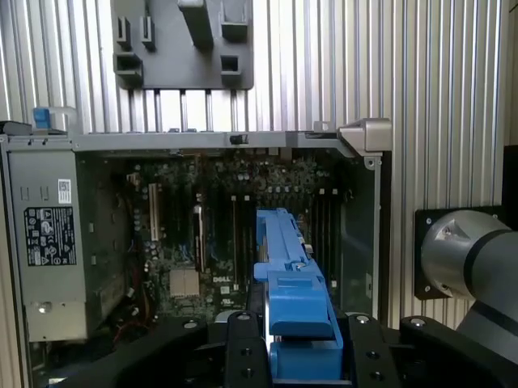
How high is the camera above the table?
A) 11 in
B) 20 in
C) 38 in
B
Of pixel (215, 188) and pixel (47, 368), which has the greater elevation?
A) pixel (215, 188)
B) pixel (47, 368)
B
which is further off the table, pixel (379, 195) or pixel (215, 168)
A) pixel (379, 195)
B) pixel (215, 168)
A
